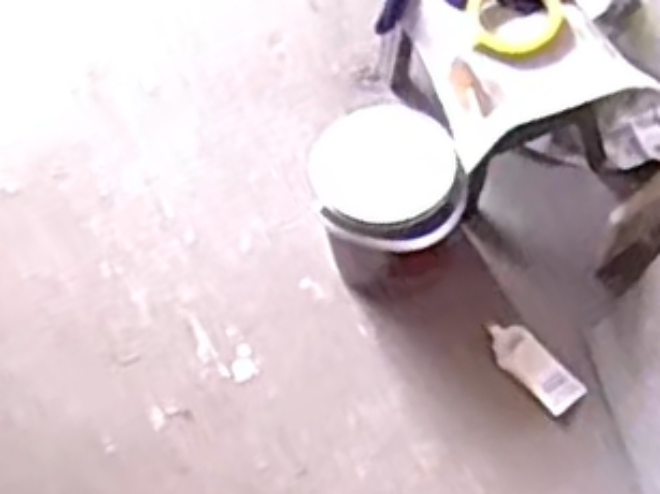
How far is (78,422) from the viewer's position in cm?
149.2

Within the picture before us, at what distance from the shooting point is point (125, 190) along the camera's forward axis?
1662mm

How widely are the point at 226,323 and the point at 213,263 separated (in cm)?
9.2

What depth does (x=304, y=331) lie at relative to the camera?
1507 mm

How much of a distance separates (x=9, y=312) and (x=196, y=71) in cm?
40.2

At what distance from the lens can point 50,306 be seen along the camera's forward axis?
157.7 centimetres

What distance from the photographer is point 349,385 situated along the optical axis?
147.1 centimetres

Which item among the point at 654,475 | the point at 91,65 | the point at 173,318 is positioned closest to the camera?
the point at 654,475

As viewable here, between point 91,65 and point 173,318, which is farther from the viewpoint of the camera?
point 91,65

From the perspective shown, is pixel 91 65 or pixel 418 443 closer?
pixel 418 443

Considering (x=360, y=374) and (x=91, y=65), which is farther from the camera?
(x=91, y=65)

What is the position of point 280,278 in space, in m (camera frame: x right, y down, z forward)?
(-0.056, 0.036, 1.546)

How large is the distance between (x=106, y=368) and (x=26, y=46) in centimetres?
53.0

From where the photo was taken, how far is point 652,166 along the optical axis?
1520 millimetres

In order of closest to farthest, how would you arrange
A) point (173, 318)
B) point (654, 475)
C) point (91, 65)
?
point (654, 475), point (173, 318), point (91, 65)

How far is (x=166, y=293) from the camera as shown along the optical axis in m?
1.562

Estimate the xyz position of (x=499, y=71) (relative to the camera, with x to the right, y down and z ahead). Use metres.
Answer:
(0.178, -0.184, 1.386)

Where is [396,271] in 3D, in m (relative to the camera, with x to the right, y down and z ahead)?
(0.074, 0.027, 1.471)

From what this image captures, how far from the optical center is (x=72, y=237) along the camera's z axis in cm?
162.6

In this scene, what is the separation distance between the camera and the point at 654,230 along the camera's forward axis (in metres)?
1.502

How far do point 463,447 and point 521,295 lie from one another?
20.7cm

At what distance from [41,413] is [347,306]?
1.171 ft

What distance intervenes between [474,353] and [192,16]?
0.652 metres
